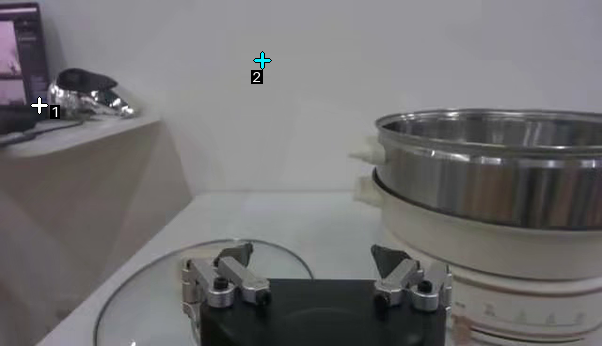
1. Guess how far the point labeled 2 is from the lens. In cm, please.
69.8
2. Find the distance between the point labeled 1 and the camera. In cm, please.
72.8
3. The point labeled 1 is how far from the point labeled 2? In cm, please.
54.3
